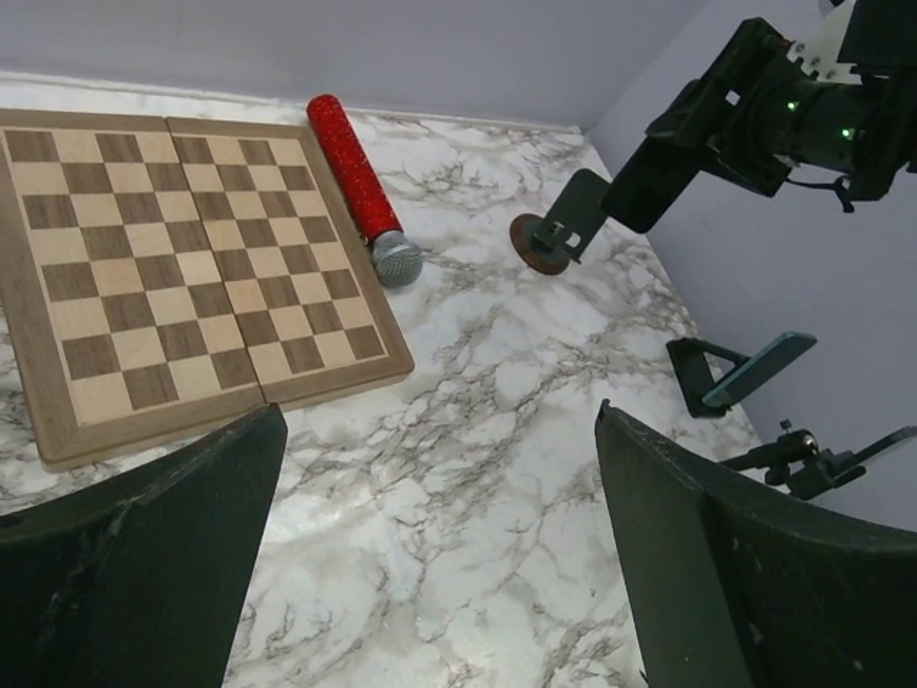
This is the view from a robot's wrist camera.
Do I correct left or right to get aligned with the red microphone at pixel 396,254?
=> Left.
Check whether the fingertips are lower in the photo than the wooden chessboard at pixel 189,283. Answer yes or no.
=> Yes.
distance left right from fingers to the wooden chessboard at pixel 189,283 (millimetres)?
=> Left by 211 millimetres.
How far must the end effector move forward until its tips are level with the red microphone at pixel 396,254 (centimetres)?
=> ~34.0 centimetres.
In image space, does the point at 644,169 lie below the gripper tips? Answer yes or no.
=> No.
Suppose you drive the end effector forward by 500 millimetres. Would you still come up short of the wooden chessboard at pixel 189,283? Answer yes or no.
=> No.
